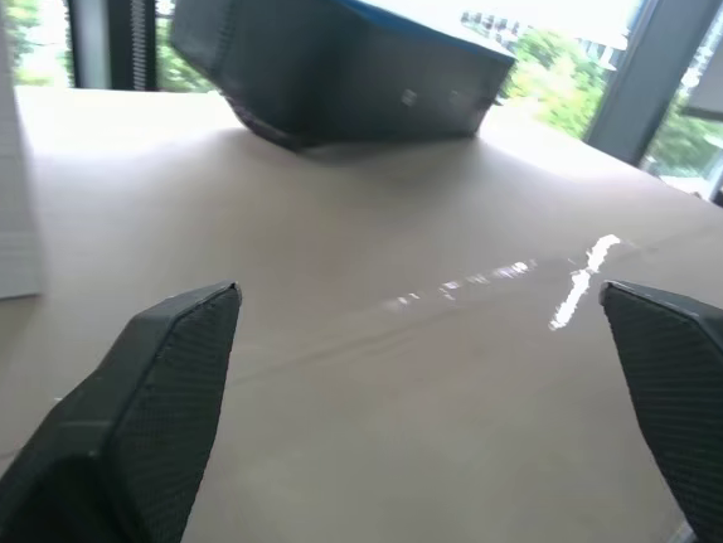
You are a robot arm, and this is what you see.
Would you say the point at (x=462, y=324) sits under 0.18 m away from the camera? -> no
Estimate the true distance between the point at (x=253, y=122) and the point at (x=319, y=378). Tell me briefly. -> The point at (x=319, y=378) lies at a distance from the point at (x=253, y=122) of about 0.249 m.
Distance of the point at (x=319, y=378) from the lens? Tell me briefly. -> From the lens, the point at (x=319, y=378) is about 0.201 m away.
